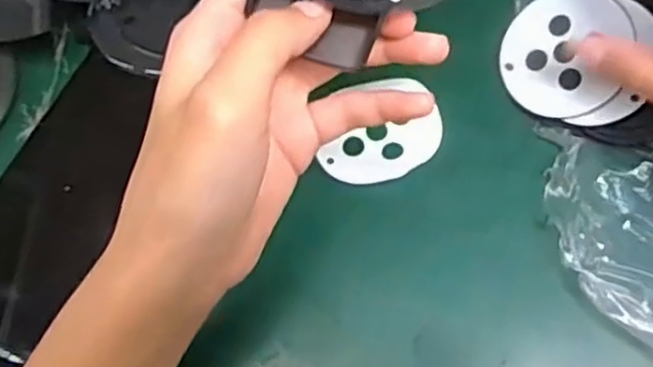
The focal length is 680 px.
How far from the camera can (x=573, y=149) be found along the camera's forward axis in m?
0.301

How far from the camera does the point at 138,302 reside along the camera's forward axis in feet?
0.729

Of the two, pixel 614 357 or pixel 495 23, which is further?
pixel 495 23

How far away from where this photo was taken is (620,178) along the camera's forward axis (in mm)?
302

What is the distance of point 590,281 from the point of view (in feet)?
0.913

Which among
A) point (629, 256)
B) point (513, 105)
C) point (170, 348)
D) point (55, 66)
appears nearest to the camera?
point (170, 348)

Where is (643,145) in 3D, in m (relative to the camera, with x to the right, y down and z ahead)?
(0.147, -0.018, 0.299)

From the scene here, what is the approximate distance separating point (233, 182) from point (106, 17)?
0.169 meters

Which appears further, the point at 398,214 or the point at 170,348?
the point at 398,214

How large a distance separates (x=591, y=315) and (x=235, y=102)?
0.193m

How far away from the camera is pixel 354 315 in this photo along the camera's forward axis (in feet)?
1.017

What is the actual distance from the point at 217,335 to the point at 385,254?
0.275 feet

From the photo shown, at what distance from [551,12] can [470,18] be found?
0.131 ft

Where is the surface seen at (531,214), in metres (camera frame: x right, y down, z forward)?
(0.096, 0.015, 0.307)

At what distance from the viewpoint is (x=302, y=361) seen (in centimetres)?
30.6

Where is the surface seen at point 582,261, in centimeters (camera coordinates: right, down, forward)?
(11.2, 3.4, 28.4)

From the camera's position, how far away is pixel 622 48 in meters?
0.256

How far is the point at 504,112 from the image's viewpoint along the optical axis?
32.1 centimetres

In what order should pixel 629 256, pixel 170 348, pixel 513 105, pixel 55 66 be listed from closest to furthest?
pixel 170 348
pixel 629 256
pixel 513 105
pixel 55 66

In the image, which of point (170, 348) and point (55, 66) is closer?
point (170, 348)

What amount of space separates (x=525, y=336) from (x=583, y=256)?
45 mm

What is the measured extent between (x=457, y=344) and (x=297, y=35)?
163mm

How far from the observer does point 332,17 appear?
22.7cm
